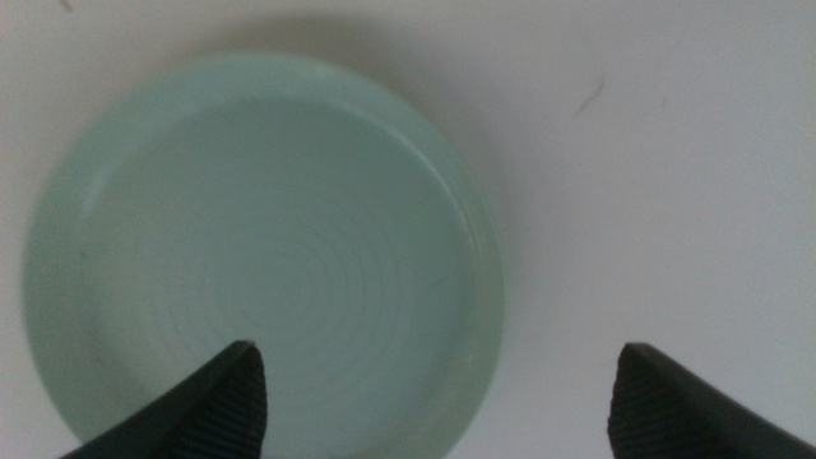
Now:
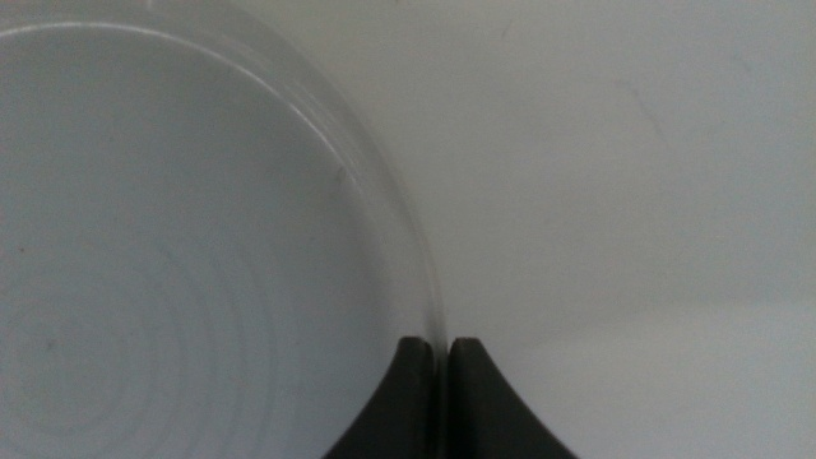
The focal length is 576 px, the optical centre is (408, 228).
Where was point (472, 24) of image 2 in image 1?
out of view
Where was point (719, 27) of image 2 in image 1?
out of view
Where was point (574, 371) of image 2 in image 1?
out of view
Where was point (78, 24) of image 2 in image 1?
out of view
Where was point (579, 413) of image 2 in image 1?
out of view
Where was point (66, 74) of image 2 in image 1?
out of view
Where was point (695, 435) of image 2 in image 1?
out of view
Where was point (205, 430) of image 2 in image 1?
out of view
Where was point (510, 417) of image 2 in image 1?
on the gripper
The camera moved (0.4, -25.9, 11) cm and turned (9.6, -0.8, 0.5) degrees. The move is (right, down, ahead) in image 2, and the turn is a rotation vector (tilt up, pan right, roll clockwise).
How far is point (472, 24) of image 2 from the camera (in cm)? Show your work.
Match in image 1: out of view, so can't triangulate
Depth ≈ 14.8 cm
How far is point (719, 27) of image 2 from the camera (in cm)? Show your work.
Match in image 1: out of view, so can't triangulate
Depth ≈ 14.3 cm
